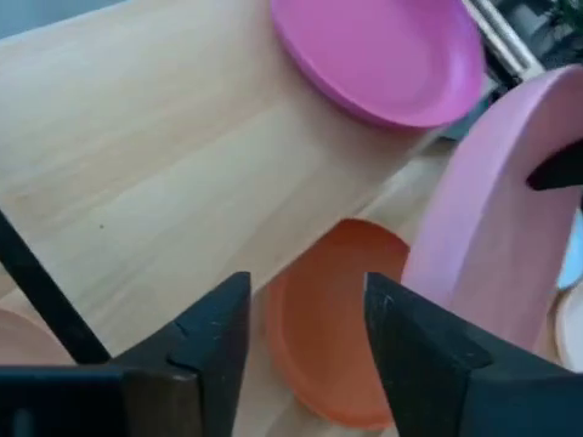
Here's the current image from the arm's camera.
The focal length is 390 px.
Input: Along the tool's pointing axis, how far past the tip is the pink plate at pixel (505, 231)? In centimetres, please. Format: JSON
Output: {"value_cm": 13.2}
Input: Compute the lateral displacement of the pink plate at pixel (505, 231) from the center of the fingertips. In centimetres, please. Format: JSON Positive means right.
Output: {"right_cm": 13.3}
